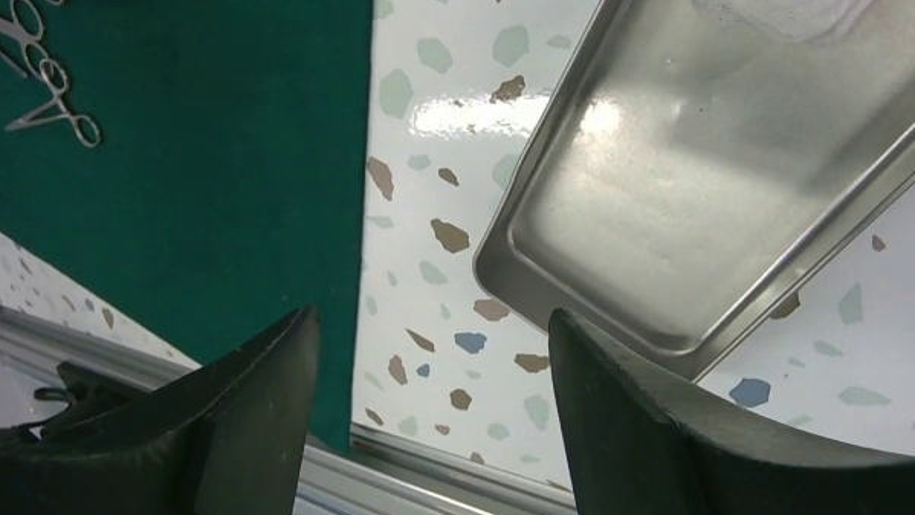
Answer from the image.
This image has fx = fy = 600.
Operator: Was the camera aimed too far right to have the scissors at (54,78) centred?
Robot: yes
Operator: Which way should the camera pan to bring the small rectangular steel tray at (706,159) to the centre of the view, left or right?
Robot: right
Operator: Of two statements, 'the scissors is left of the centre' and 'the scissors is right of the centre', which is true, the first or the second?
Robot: the first
